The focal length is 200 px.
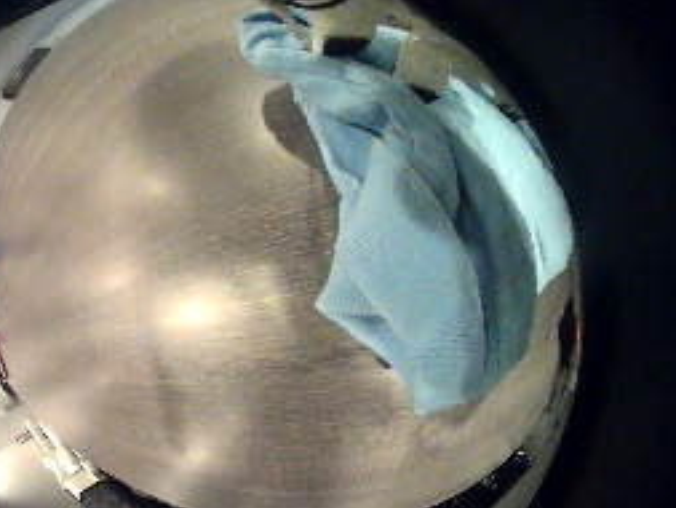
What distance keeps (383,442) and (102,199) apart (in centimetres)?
25.7

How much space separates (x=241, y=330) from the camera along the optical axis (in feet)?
0.294

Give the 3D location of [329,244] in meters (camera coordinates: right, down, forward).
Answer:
(-0.004, -0.004, 0.098)

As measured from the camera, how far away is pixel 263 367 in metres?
0.091

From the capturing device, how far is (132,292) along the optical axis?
7.6 cm

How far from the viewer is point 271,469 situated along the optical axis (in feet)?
0.299

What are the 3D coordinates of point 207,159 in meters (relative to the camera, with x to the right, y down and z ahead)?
(-0.060, -0.055, 0.089)

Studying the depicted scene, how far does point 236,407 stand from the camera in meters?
0.088

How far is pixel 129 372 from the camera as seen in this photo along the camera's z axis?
0.071 meters

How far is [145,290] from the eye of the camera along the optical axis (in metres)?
0.079

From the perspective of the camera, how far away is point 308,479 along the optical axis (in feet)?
0.317

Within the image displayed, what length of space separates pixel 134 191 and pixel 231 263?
0.081m

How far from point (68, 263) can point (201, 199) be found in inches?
5.71

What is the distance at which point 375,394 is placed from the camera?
103 mm

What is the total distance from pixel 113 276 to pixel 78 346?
0.104 meters

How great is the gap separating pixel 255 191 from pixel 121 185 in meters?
0.092

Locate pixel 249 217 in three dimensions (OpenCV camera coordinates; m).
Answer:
(-0.040, -0.019, 0.092)

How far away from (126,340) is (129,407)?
0.076 metres

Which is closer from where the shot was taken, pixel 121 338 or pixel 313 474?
pixel 121 338
